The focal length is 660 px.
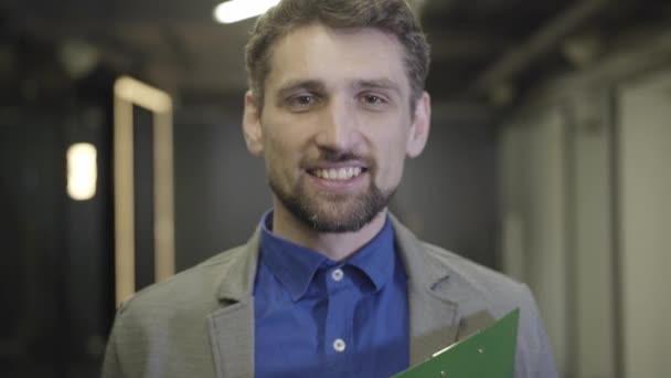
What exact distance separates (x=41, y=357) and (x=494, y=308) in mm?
4310

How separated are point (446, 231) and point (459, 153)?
2.87ft

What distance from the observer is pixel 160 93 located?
16.6ft

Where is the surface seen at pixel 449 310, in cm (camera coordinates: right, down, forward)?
(22, 23, 127)

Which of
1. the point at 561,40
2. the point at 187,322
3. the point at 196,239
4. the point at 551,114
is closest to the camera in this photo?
the point at 187,322

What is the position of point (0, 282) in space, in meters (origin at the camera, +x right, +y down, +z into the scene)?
(-2.29, 0.64, 4.49)

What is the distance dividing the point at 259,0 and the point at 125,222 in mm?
2687

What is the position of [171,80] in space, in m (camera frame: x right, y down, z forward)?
(-1.51, -1.00, 6.04)

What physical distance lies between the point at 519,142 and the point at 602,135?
2357 millimetres

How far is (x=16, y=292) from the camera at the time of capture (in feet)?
15.0

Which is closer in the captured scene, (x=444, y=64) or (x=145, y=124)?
(x=145, y=124)

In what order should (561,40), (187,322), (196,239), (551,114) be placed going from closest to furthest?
(187,322) < (561,40) < (551,114) < (196,239)

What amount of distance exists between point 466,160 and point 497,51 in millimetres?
1881

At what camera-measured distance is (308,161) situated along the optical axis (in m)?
1.19

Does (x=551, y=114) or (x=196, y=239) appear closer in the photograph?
(x=551, y=114)

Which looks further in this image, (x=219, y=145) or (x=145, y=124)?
(x=219, y=145)

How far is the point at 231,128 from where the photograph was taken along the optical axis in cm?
696

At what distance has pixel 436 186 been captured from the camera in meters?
7.23

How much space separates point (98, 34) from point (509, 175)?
431cm

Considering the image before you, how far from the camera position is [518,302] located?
1337 millimetres

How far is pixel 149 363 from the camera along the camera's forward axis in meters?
1.23

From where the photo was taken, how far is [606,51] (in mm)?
4148

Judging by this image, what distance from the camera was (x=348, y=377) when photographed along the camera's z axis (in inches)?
47.6
